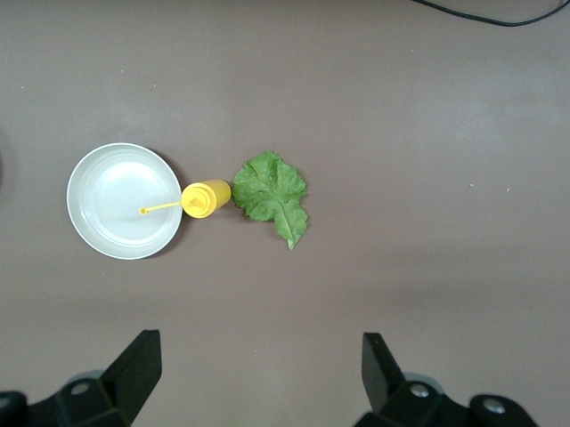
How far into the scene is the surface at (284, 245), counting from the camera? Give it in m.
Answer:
In camera coordinates, the surface at (284, 245) has a depth of 0.613 metres.
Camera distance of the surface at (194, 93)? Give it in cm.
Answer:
Relative to the camera, the surface at (194, 93) sits at a depth of 57.9 centimetres.
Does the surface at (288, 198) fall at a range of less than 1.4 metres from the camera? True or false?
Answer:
True.
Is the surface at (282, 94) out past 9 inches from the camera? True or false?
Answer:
True.
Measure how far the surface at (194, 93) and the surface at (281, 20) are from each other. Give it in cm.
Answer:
The distance of the surface at (194, 93) from the surface at (281, 20) is about 18.7 centimetres.
